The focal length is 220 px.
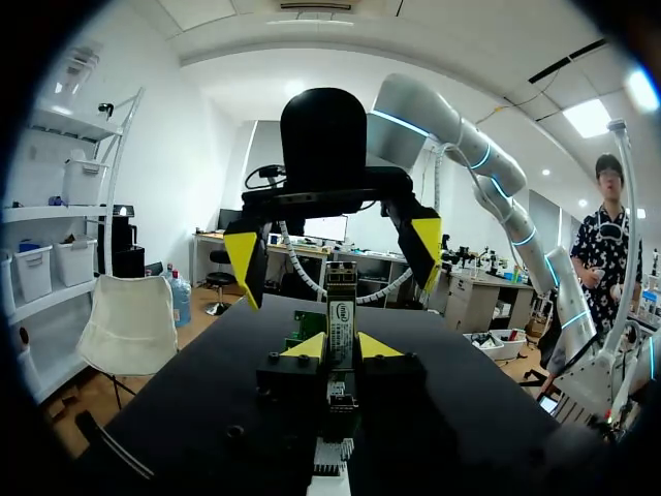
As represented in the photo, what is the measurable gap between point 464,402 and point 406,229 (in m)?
0.356

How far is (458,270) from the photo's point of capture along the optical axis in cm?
205.9

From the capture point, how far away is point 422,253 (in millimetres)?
114

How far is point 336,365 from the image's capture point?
102 mm

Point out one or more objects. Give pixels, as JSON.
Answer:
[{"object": "optical module", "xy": [341, 314]}]

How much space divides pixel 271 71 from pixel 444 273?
2906 millimetres

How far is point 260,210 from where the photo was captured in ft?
0.543

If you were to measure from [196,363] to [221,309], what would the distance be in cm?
204.3

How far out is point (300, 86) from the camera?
74.34 inches

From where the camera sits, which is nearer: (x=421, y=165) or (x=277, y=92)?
(x=277, y=92)

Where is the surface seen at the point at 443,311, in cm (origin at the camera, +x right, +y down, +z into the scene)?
(112.4, 64.1, 213.0)

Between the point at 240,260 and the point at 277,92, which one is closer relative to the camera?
the point at 240,260

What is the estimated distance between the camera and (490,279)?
6.332 feet

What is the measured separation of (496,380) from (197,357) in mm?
603

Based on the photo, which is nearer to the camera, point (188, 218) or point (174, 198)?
point (174, 198)

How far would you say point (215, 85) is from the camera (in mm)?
1669

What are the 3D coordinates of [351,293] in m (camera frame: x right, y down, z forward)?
(0.006, 0.022, 0.117)

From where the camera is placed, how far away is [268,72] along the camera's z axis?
159.4 cm
